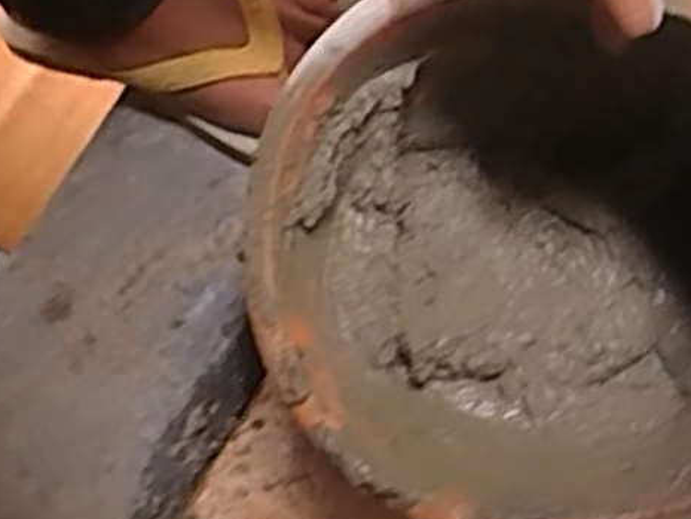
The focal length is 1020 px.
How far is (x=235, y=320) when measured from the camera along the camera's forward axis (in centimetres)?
54.3

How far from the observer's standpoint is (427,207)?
51.5 cm

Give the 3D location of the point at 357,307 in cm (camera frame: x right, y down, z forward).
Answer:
(0.8, 2.2, 47.9)

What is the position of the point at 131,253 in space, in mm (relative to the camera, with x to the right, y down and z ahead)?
(-108, -4, 558)

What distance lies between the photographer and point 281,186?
46.3 cm

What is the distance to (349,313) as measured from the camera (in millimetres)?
476

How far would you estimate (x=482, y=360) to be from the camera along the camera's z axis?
1.587 ft

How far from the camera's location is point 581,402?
48.7 cm

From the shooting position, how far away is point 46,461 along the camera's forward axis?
52.1cm

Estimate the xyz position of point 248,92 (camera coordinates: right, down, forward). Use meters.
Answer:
(-0.047, -0.088, 0.549)

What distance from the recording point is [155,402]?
53.0 centimetres

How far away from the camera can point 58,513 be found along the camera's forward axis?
51.2 cm
